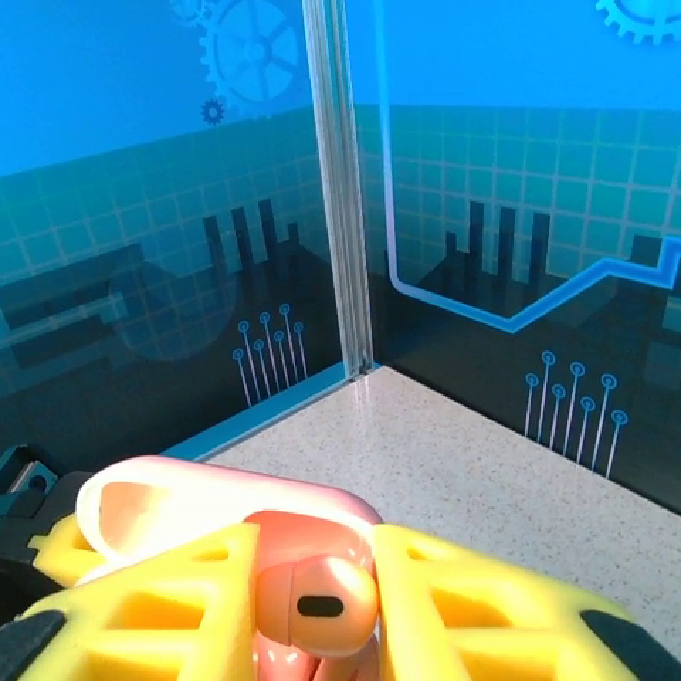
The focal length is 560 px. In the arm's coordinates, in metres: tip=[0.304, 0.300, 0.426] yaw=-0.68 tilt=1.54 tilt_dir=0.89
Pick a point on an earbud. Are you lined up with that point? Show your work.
Earbud: at (315, 603)
Spot straight below the gripper: (318, 552)
Offset right in the image ~ -0.001 m
Offset up in the image ~ -0.011 m
Image right, in the arm's axes = (cos(yaw), sin(yaw)) = (cos(-0.68), sin(-0.68)) = (0.778, -0.629)
Image up, in the arm's axes = (-sin(yaw), cos(yaw)) = (0.629, 0.778)
Move = offset right * image right + offset up * image up = -0.001 * (0.778, -0.629) + (-0.011) * (0.629, 0.778) = (-0.008, -0.008) m
Goal = tip + move = (0.304, 0.300) + (-0.008, -0.008) = (0.296, 0.292) m
Length of the move = sqrt((-0.008)**2 + (-0.008)**2) = 0.011 m
Lined up (within 0.02 m)? 0.011 < 0.02, so yes
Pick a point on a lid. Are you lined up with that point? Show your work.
Lid: at (209, 497)
Spot straight below the gripper: (318, 552)
Offset right in the image ~ -0.020 m
Offset up in the image ~ 0.010 m
Image right, in the arm's axes = (cos(yaw), sin(yaw)) = (cos(-0.68), sin(-0.68)) = (0.778, -0.629)
Image up, in the arm's axes = (-sin(yaw), cos(yaw)) = (0.629, 0.778)
Move = offset right * image right + offset up * image up = -0.020 * (0.778, -0.629) + 0.010 * (0.629, 0.778) = (-0.009, 0.020) m
Goal = tip + move = (0.304, 0.300) + (-0.009, 0.020) = (0.295, 0.320) m
Length of the move = sqrt((-0.009)**2 + 0.020**2) = 0.022 m
Lined up (within 0.02 m)? 0.022 >= 0.02, so no
